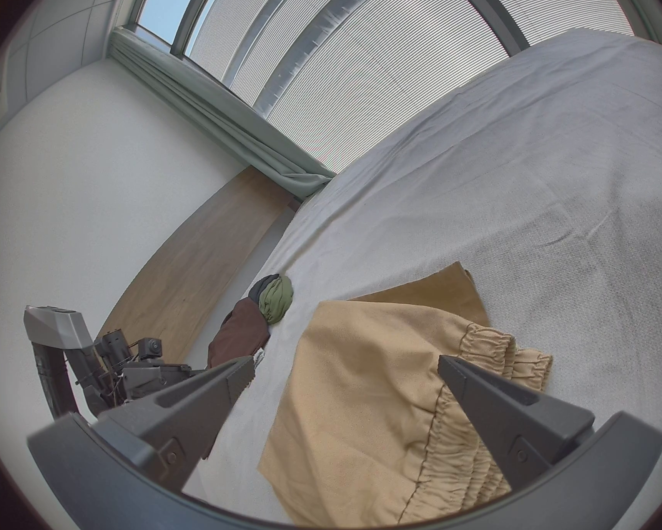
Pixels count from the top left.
| lens-to-point (426, 101) distance | 77.0 centimetres |
| point (339, 139) depth value | 105.9 centimetres |
| more distant of point (481, 263) / point (379, 270) | point (379, 270) |
| distant one of point (506, 328), point (316, 199) | point (316, 199) |
| point (268, 143) z distance from camera | 108.8 centimetres |
| estimated 3D distance, point (268, 143) to point (506, 328) | 136.3 centimetres |
